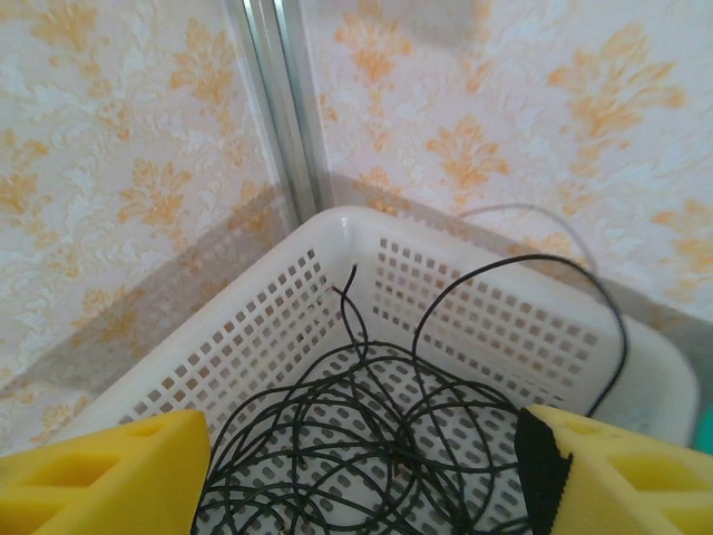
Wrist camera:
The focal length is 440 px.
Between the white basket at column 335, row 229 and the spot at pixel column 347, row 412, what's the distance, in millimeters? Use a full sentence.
From the white basket at column 335, row 229 to the spot at pixel column 347, row 412 it is 141 millimeters.

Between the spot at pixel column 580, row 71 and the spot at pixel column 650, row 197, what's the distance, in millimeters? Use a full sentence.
From the spot at pixel column 580, row 71 to the spot at pixel column 650, row 197 it is 76 millimeters.

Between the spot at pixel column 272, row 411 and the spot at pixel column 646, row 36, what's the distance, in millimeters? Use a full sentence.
From the spot at pixel column 272, row 411 to the spot at pixel column 646, row 36 it is 308 millimeters.

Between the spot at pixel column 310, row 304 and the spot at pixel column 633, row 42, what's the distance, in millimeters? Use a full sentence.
From the spot at pixel column 310, row 304 to the spot at pixel column 633, row 42 it is 257 millimeters.

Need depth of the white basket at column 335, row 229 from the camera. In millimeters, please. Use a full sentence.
Looking through the camera, the white basket at column 335, row 229 is about 338 millimeters away.

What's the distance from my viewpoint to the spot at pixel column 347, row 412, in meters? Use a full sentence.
Measured from the camera, the spot at pixel column 347, row 412 is 0.336 meters away.

